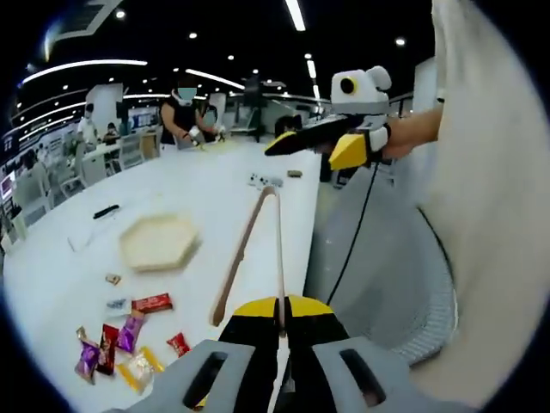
What distance separates the spot at pixel <162, 113> from the camera?
Options: 627 millimetres | 171 millimetres | 327 millimetres | 1201 millimetres
Answer:
1201 millimetres
What distance separates the white table located at <206, 185> from the camera?
Options: 327 millimetres | 705 millimetres | 151 millimetres
Answer:
705 millimetres
What distance separates the spot at pixel <182, 241> from the camera?
Options: 387 millimetres | 596 millimetres
Answer:
387 millimetres
What distance separates the person located at <182, 112> from the camera?
Options: 2111 millimetres | 1257 millimetres
Answer:
1257 millimetres
What distance separates the pale hexagonal wooden tray located at <158, 240> from the camera?
Options: 94 millimetres | 372 millimetres | 739 millimetres | 187 millimetres
Answer:
372 millimetres
What distance separates the spot at pixel <172, 323> from the camera?
Options: 212 millimetres | 60 millimetres | 113 millimetres | 32 millimetres
Answer:
212 millimetres
